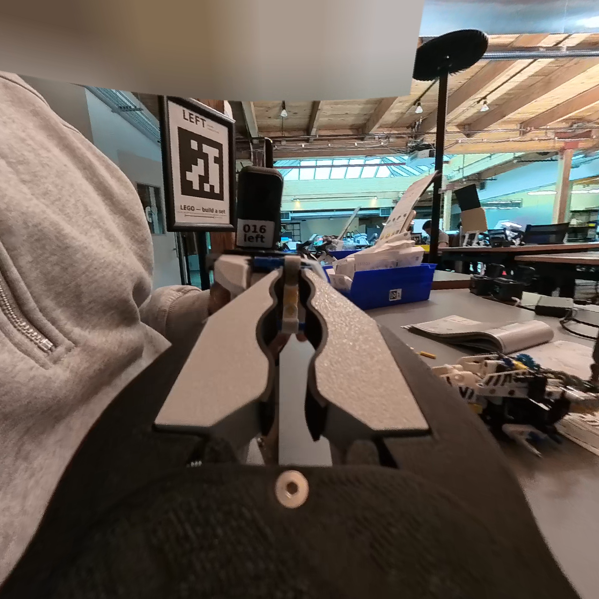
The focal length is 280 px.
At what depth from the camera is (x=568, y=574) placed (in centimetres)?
15.0

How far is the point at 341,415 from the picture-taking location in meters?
0.068

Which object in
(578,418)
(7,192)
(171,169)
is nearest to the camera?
(7,192)

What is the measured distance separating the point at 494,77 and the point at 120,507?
5.991 m

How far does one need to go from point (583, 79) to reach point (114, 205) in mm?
7317

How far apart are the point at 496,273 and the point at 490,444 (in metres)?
0.963

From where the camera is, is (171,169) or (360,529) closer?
(360,529)

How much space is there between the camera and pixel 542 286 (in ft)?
7.692

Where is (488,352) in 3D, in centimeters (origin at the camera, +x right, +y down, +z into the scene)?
(28.5, 7.8, 43.4)

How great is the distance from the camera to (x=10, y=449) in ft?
0.385

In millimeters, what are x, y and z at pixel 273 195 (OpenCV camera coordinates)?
(-27, -106, 281)

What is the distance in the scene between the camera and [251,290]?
0.365ft

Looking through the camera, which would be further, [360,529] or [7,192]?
[7,192]

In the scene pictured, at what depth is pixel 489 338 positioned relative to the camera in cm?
40.9

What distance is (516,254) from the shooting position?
7.612 ft

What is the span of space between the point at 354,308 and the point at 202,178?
0.744m

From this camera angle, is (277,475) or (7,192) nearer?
(277,475)

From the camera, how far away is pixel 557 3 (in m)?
2.071

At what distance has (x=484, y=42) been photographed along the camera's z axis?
147.7 cm

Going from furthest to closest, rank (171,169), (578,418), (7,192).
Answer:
1. (171,169)
2. (578,418)
3. (7,192)

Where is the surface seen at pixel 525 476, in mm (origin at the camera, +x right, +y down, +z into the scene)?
(163, 127, 210)

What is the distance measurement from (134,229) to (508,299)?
86.9 centimetres

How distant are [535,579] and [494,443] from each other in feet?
0.075
